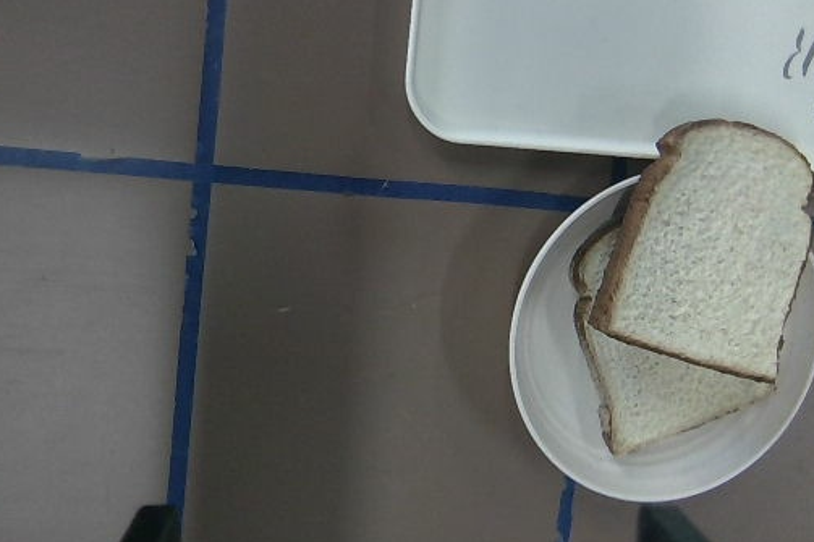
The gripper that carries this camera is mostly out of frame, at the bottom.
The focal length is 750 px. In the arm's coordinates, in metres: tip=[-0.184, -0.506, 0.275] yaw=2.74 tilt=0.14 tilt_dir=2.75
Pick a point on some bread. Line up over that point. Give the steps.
Bread: at (708, 259)
Spot straight below the gripper: (301, 304)
Error right in the picture: about 0.220 m
Error up in the picture: about 0.023 m
Picture right, in the arm's axes = (cos(yaw), sin(yaw)) = (cos(2.74), sin(2.74)) = (-0.920, 0.391)
Picture up, in the arm's axes = (-sin(yaw), cos(yaw)) = (-0.391, -0.920)
Move = error right * picture right + error up * picture up = 0.220 * (-0.920, 0.391) + 0.023 * (-0.391, -0.920) = (-0.211, 0.065) m
New position = tip + move = (-0.184, -0.506) + (-0.211, 0.065) = (-0.395, -0.441) m
Length of the move = sqrt((-0.211)^2 + 0.065^2) = 0.221 m
Lined up before moving (within 0.02 m)? 0.221 >= 0.02, so no
